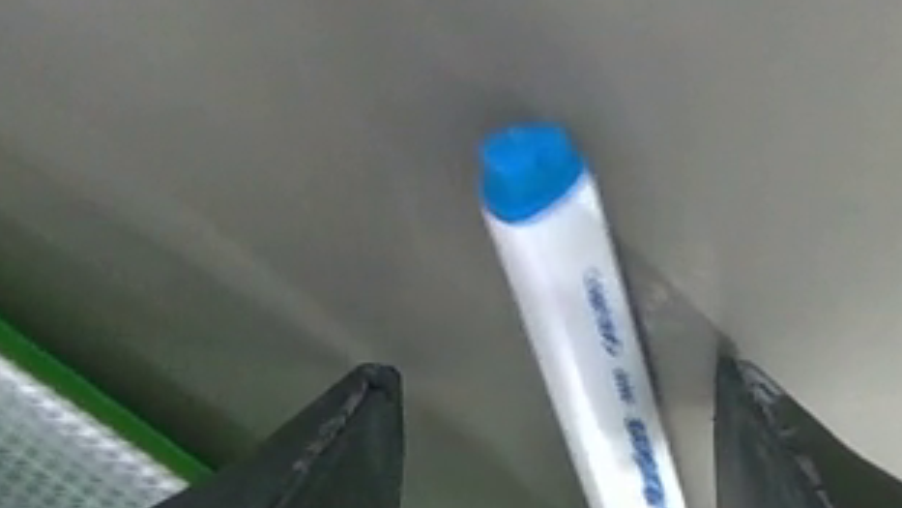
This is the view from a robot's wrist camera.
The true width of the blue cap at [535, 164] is 1.1 centimetres.
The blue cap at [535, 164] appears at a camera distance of 12.8 centimetres.
